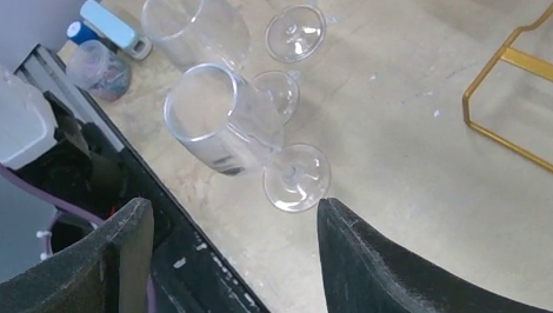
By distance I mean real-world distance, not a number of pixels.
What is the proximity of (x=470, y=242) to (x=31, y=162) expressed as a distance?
1.233ft

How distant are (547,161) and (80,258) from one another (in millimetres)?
402

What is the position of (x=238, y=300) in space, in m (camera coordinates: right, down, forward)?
(-0.036, 0.134, 0.475)

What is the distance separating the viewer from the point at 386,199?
17.88 inches

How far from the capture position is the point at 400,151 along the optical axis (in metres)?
0.463

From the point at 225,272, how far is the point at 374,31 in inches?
10.94

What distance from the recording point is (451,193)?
43.4 centimetres

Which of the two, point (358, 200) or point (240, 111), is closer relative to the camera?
point (240, 111)

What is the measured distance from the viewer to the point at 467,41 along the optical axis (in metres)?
0.471

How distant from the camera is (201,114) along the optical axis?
362mm

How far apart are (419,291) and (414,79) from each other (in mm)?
421

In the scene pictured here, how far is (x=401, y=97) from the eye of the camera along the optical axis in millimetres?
478

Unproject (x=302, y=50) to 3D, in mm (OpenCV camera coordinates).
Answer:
(27, -112, 540)

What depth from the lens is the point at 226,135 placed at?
336 millimetres

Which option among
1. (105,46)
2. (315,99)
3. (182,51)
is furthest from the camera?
(105,46)

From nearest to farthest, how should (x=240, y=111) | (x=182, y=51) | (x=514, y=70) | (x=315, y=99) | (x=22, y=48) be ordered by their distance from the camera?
1. (x=240, y=111)
2. (x=182, y=51)
3. (x=514, y=70)
4. (x=315, y=99)
5. (x=22, y=48)

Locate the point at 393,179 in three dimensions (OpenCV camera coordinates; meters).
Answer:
(0.102, 0.020, 0.457)

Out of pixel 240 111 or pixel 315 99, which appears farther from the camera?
pixel 315 99

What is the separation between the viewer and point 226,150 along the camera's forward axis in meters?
0.346

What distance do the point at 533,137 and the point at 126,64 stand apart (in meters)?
0.461

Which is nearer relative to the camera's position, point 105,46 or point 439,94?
point 439,94

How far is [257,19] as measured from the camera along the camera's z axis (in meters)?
0.579

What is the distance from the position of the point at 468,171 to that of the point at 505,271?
84mm
